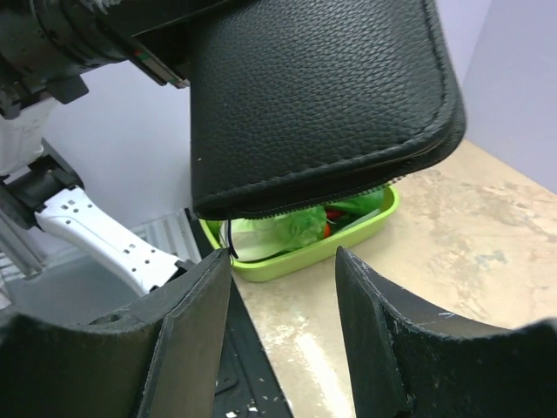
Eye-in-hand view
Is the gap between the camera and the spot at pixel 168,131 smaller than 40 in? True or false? true
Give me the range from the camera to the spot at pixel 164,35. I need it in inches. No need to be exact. 7 in
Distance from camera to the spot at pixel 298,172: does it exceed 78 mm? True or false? true
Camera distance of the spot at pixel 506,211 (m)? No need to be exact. 0.70 m
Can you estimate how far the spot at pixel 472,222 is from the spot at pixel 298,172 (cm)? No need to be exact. 68 cm
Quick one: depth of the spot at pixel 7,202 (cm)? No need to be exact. 42 cm
